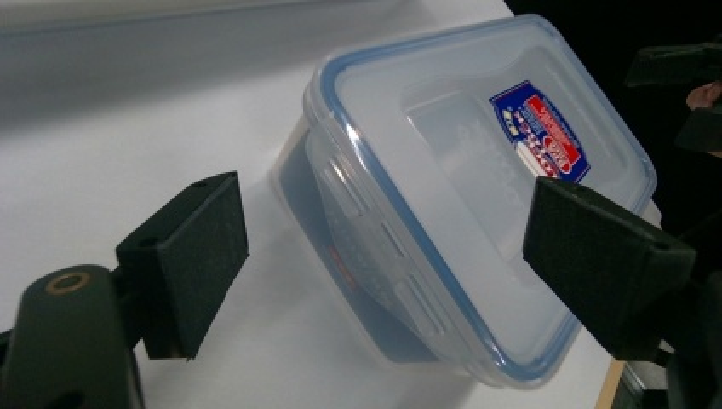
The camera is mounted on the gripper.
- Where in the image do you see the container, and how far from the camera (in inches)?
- (460, 171), 5.1 in
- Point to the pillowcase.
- I can't tell, because I don't see any pillowcase.
